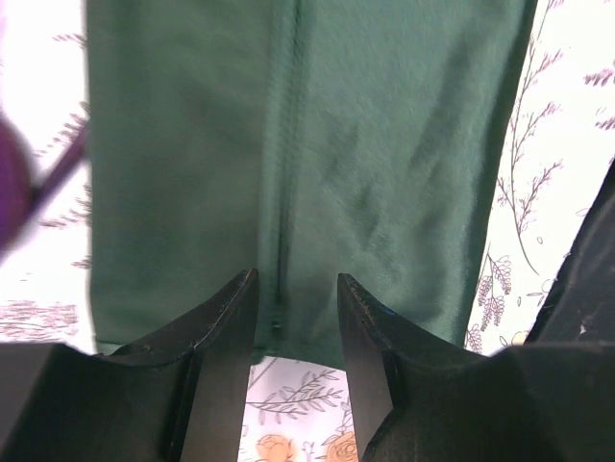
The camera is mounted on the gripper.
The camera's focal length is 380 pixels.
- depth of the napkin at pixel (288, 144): 15.0 centimetres
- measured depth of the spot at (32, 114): 14.5 centimetres
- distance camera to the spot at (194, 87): 14.4 centimetres
